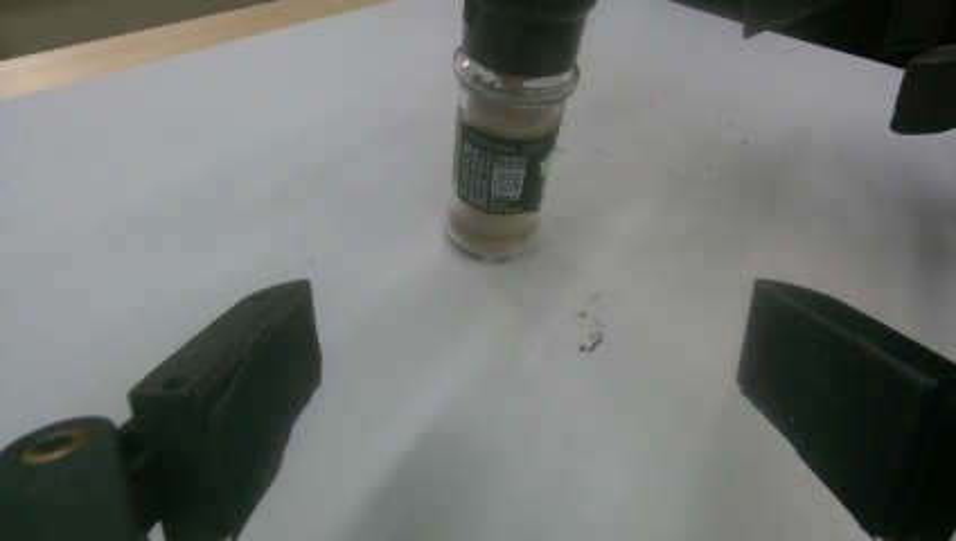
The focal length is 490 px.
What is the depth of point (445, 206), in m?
0.230
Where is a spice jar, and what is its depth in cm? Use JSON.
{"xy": [515, 55], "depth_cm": 14.3}
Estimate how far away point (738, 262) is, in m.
0.224
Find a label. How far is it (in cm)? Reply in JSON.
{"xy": [503, 165], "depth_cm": 17.0}
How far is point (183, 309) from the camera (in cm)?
17.4
